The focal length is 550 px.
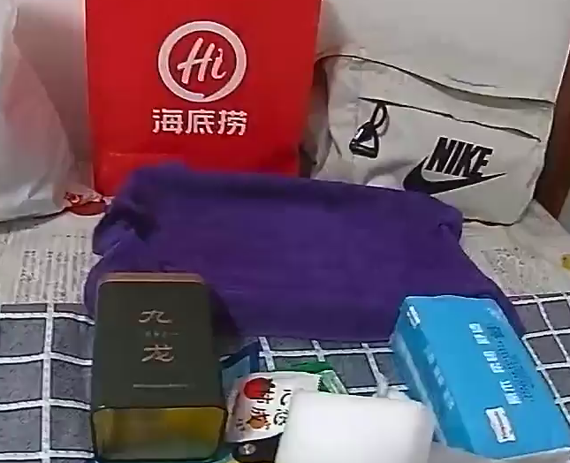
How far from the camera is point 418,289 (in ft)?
1.647

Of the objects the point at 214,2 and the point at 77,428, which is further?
the point at 214,2

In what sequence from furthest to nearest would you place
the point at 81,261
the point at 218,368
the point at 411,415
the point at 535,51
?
the point at 535,51 > the point at 81,261 > the point at 218,368 > the point at 411,415

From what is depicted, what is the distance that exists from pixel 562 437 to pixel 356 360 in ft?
0.580

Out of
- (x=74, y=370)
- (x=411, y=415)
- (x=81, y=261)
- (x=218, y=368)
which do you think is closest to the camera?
(x=411, y=415)

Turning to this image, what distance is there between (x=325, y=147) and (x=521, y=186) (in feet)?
0.890

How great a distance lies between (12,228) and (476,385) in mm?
452

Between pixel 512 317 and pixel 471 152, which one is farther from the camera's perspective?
pixel 471 152

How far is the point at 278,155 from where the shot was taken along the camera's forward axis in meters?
0.592

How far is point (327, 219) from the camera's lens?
593 millimetres

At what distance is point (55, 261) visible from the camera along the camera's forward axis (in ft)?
1.554

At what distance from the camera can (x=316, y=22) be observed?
0.521 metres

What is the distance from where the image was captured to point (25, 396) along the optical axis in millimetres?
332

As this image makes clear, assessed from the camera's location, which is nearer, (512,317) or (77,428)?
(77,428)

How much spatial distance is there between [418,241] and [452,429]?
267mm

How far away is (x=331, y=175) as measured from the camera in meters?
0.631

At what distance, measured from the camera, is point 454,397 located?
34.2 centimetres

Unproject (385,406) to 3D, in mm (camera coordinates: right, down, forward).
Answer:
(55, 91, 276)

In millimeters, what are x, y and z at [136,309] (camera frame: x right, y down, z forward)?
(-97, 51, 345)

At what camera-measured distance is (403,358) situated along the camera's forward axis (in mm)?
420

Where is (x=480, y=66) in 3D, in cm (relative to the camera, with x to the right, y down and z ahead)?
(26.5, -22.8, 68.0)

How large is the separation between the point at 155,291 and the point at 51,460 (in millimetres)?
135

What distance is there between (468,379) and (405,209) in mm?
281
